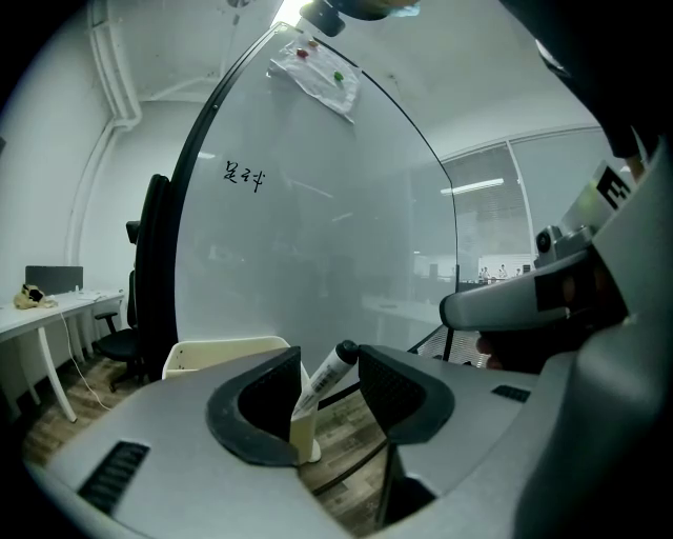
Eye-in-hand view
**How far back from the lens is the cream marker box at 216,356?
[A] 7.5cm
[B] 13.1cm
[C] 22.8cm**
[B]

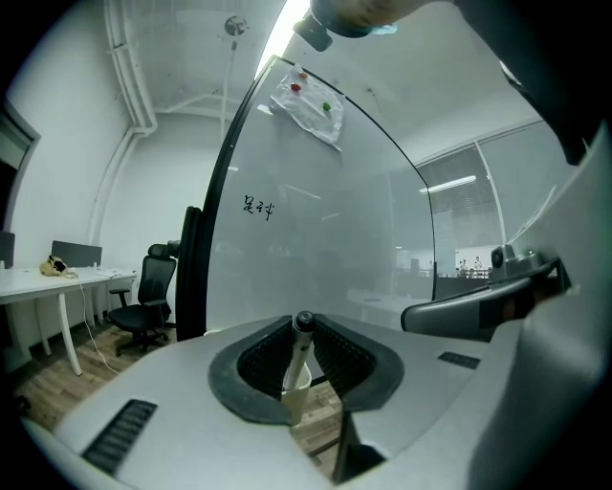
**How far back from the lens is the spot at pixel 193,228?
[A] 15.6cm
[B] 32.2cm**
[A]

